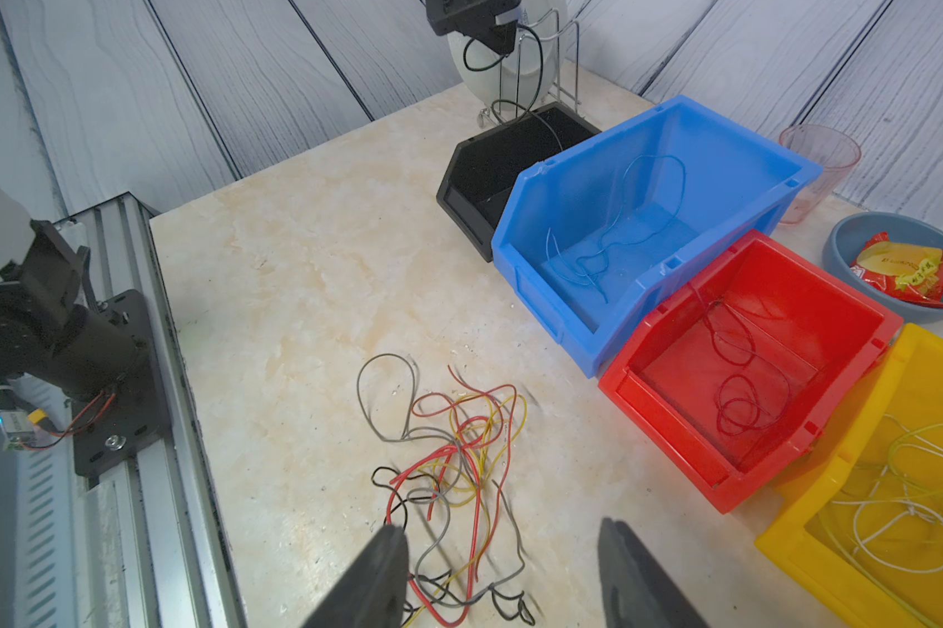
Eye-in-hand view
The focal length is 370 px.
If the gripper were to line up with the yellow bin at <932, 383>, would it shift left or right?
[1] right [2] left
[1]

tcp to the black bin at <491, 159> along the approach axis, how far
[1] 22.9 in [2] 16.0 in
[2]

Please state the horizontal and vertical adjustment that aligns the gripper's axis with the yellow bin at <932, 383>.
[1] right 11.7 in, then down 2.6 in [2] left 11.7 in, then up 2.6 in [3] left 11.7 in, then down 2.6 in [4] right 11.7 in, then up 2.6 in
[1]

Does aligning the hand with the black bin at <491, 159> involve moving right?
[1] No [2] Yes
[1]

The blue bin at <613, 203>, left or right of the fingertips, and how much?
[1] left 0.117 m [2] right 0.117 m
[2]

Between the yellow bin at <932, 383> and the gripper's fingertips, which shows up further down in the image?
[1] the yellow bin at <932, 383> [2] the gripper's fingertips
[2]

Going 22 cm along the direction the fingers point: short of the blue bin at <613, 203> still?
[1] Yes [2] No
[1]

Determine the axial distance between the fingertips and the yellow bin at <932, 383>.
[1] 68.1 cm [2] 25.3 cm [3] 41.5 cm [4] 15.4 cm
[4]

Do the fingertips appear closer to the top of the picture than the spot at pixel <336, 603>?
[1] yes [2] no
[1]

